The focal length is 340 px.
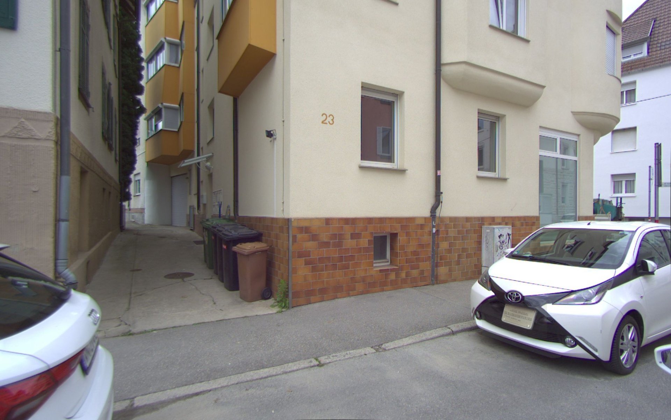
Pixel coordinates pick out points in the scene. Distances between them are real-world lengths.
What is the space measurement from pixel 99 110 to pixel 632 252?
1114 centimetres

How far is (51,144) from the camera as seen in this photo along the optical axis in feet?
13.8

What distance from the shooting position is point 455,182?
24.1 feet

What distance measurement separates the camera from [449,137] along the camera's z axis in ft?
23.8

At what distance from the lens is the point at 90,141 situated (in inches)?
295

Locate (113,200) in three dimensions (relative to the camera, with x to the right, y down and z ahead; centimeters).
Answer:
(-851, -46, 1304)

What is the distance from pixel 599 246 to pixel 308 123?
5.03 metres

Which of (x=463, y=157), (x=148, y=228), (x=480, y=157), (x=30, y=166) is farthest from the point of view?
(x=148, y=228)

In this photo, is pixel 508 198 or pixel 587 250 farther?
pixel 508 198

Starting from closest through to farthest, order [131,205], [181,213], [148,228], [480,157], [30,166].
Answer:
[30,166] → [480,157] → [148,228] → [181,213] → [131,205]

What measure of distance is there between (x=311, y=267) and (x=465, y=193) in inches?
155

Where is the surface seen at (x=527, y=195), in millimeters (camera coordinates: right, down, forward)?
(4751, -417, 8631)

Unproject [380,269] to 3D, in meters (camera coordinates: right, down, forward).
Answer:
(0.79, 1.01, 6.32)

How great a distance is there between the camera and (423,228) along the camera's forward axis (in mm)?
6838

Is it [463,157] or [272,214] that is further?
[463,157]

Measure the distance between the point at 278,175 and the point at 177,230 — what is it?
10.8 metres

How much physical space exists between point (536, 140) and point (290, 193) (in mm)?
7676

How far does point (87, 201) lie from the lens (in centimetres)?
692

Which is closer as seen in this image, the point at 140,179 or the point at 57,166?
the point at 57,166

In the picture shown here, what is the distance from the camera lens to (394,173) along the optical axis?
6515 mm

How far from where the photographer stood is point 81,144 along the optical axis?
639 centimetres

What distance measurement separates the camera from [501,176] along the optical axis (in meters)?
8.12

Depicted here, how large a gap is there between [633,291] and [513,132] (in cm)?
562
